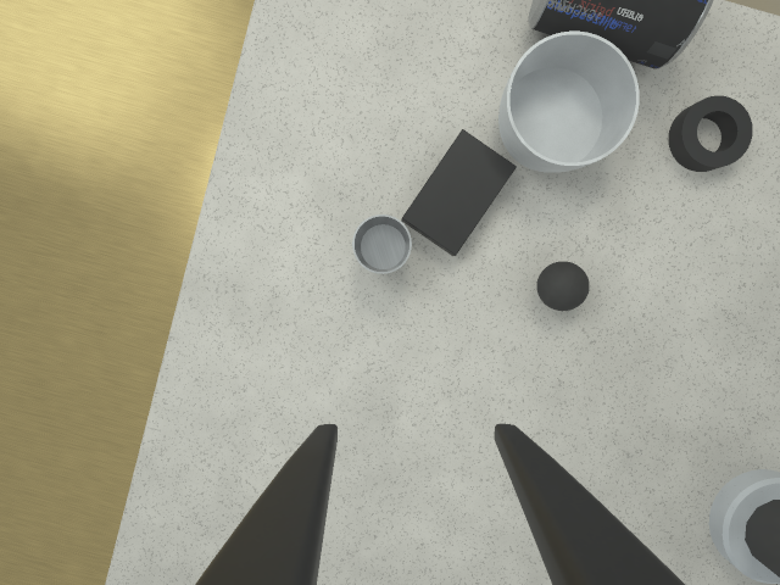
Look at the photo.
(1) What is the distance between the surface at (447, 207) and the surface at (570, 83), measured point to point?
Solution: 14.3 cm
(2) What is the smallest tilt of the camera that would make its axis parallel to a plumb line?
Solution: 3 deg
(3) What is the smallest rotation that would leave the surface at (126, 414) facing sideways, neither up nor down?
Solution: 90 deg
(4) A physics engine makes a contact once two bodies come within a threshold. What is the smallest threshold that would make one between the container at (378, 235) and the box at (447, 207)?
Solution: 0.5 cm
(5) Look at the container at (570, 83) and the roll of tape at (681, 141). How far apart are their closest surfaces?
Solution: 5.4 cm
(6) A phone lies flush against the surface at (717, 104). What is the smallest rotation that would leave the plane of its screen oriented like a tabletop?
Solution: 1 deg
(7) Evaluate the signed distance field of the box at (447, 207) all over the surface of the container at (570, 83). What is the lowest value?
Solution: 0.6 cm
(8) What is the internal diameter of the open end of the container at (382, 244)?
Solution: 4.1 cm
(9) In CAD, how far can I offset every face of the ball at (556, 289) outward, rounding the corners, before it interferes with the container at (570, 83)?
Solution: 7.0 cm
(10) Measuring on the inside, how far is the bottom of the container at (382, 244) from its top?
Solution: 4.4 cm
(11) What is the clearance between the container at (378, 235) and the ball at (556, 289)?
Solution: 10.6 cm
